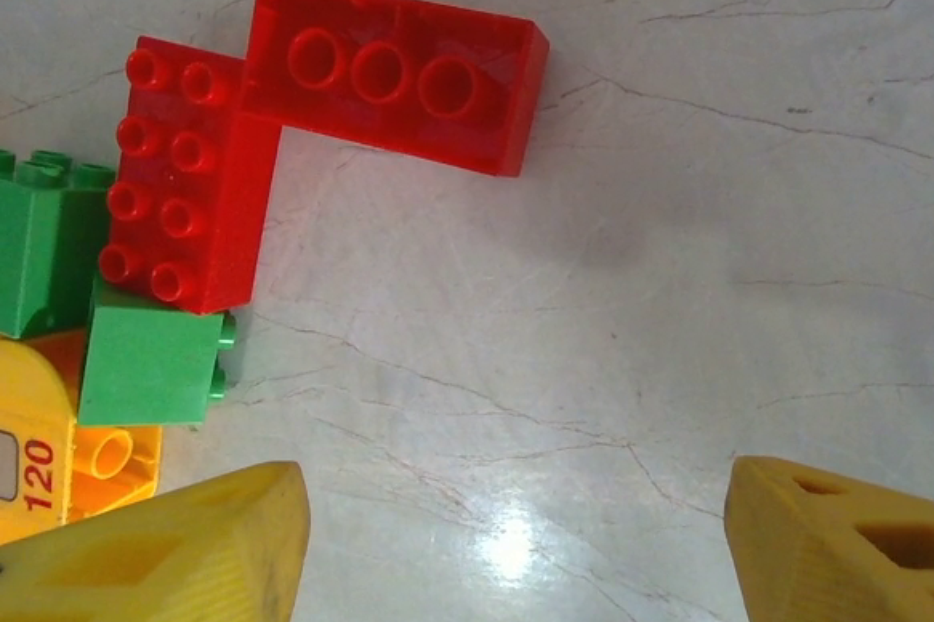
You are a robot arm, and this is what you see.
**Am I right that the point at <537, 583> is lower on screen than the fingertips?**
yes

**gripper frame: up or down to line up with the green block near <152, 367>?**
down

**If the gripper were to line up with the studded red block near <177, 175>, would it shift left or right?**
left

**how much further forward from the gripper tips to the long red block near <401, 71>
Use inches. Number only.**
2.8

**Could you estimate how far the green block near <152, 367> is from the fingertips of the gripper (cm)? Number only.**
11.0

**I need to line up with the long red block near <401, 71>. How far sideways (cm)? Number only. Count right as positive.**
-2.4

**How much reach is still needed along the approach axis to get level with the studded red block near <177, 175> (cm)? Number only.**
7.7

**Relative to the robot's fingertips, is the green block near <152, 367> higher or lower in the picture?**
higher

